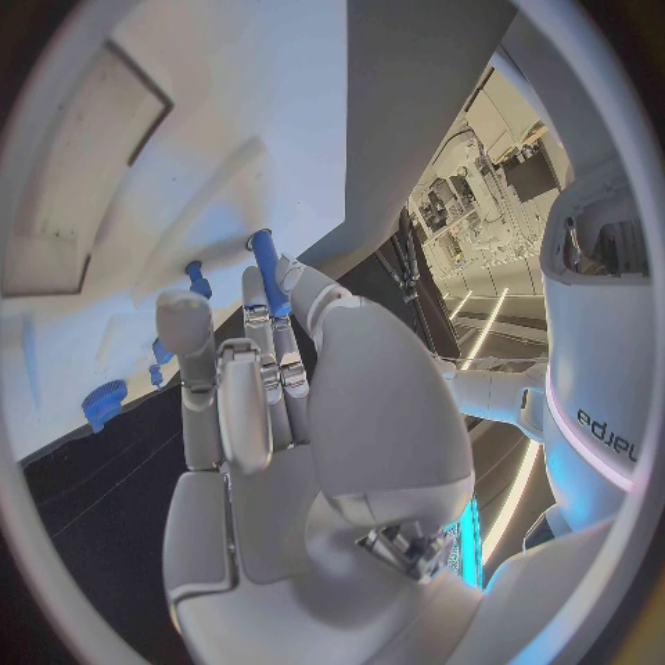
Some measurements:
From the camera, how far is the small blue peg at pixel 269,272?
Approximately 0.120 m.
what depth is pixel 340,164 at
Approximately 0.115 m.
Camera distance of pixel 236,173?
Approximately 0.071 m.
